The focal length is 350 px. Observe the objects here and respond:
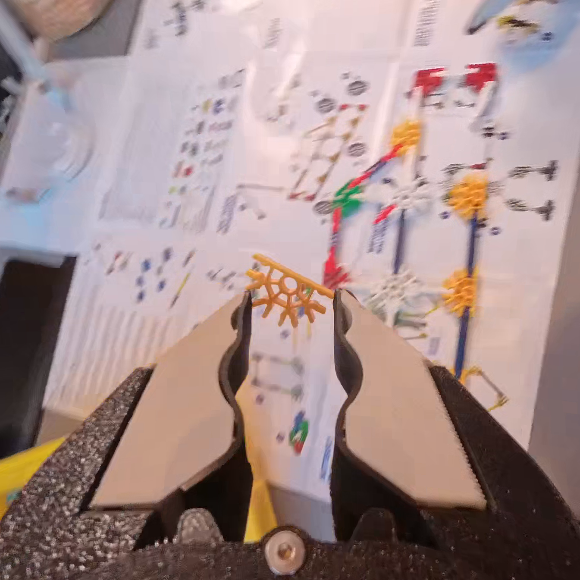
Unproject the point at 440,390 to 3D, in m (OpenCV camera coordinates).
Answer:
(0.038, 0.026, 0.084)

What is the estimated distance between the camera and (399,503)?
5.9 cm

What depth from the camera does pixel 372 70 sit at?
0.336 m

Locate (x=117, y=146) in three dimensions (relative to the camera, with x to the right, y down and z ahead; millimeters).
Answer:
(-185, -148, 400)

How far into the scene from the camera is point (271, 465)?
0.269 m

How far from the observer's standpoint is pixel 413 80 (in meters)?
0.320

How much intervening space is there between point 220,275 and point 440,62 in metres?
0.261

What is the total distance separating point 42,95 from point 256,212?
0.324 metres

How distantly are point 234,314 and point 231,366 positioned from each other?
1.02 inches

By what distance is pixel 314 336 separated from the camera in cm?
28.8

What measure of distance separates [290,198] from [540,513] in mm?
299

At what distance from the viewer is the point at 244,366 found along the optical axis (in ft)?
0.379

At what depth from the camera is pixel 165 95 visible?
398 millimetres

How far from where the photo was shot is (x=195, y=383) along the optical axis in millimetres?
87

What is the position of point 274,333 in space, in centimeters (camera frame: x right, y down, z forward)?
(-1.3, 4.1, 29.8)

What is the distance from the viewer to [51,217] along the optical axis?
40.3 cm

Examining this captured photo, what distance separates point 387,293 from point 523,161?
0.142 m
